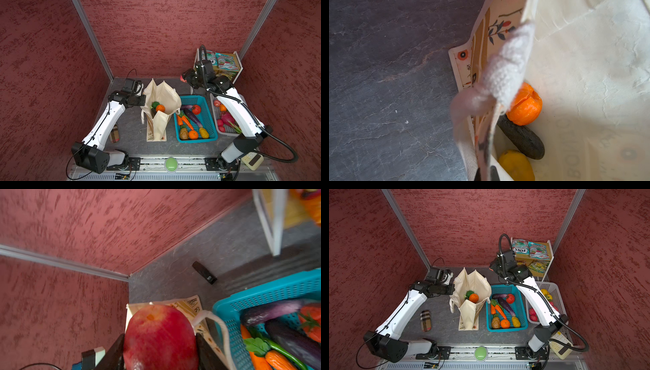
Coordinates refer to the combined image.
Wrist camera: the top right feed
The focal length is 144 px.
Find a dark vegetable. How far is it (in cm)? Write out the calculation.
Location: (522, 138)
Endpoints: (514, 144), (529, 128)
Apparent span = √((529 - 514)² + (144 - 128)²) = 22 px
Real span ≈ 4.0 cm
Depth = focal length × real span / apparent span = 144 × 4.0 / 22 = 26.2 cm
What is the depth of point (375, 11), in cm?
30.8
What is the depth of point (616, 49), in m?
0.189
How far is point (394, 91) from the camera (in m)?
0.297
